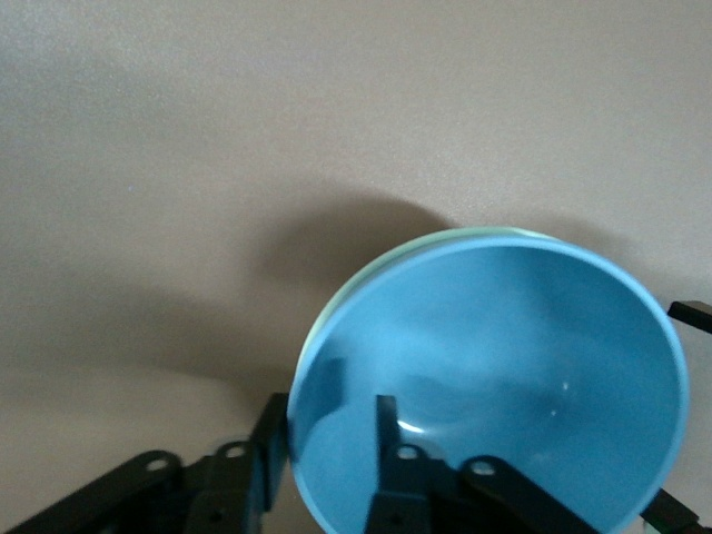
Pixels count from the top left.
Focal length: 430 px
Question: How distant is pixel [369, 206] from pixel [267, 336]? Measure in cm. Just the number.
Answer: 7.5

Question: Give the pixel coordinates of a blue bowl.
Answer: [500, 367]

